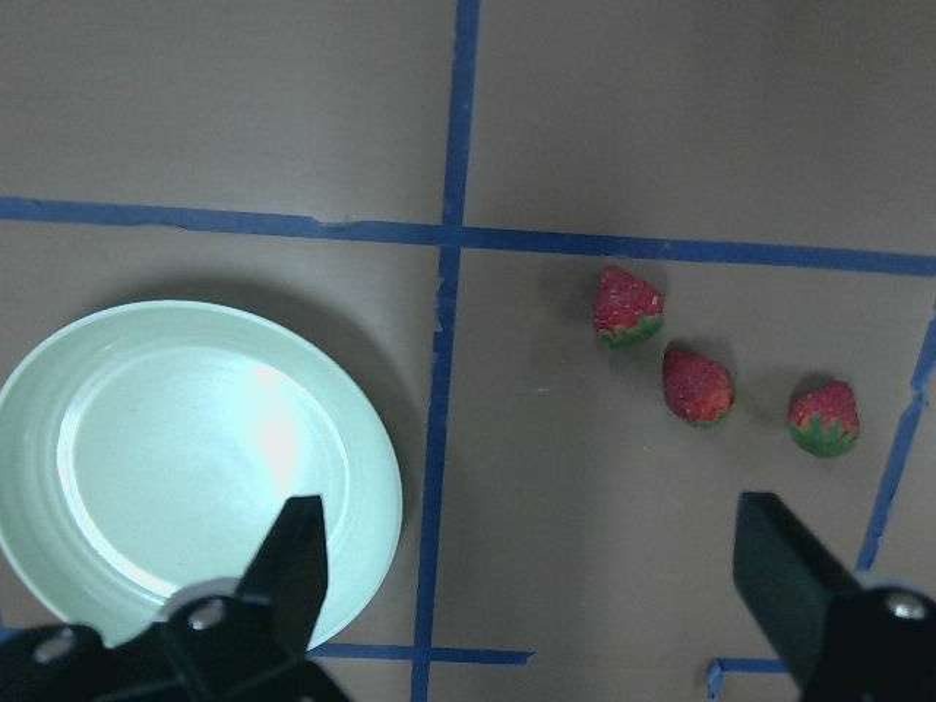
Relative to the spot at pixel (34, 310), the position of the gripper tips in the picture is lower.
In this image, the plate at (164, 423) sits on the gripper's left.
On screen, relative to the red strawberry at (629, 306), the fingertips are lower.
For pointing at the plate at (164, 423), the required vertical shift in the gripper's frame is down.
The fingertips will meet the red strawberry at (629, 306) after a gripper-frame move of 5 centimeters to the right, 3 centimeters up and 15 centimeters forward.
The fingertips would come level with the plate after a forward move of 17 centimeters.
